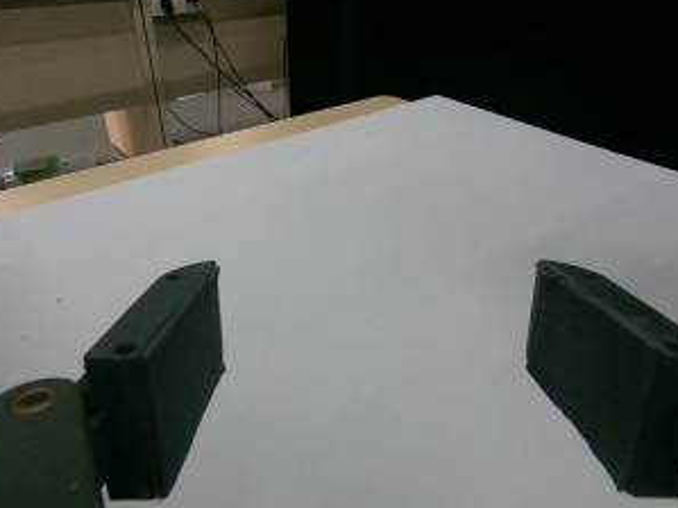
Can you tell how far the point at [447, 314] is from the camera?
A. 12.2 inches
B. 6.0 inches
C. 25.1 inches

A

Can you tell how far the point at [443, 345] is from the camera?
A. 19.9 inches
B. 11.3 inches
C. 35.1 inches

B

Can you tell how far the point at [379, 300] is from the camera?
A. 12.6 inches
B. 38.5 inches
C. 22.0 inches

A

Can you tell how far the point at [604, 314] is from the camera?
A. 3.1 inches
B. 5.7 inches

A

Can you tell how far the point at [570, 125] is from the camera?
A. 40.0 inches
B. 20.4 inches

A

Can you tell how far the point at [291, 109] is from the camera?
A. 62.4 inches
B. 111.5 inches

A

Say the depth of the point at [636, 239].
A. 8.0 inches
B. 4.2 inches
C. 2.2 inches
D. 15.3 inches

D

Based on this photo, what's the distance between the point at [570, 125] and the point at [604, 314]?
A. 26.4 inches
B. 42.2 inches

B

